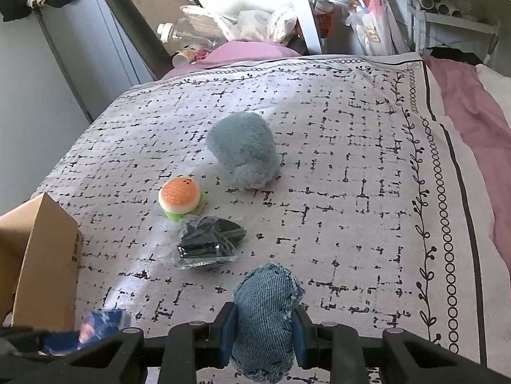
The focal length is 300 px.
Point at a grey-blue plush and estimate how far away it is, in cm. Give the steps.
Location: (246, 151)
Endpoints: (221, 165), (273, 135)
Size in pixels = √((273 - 221)² + (165 - 135)²) = 60 px
Physical size ≈ 6.5 cm
Distance from the camera = focal length × physical size / size in pixels = 300 × 6.5 / 60 = 32.5 cm
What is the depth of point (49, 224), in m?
0.31
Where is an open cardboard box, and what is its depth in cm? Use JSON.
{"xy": [36, 270], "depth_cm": 26.8}
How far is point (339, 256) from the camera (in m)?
0.28
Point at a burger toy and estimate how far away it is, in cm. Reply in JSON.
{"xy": [179, 198], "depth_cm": 33.2}
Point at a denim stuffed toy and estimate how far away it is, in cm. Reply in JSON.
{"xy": [267, 294], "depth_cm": 13.3}
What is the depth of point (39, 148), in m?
1.25
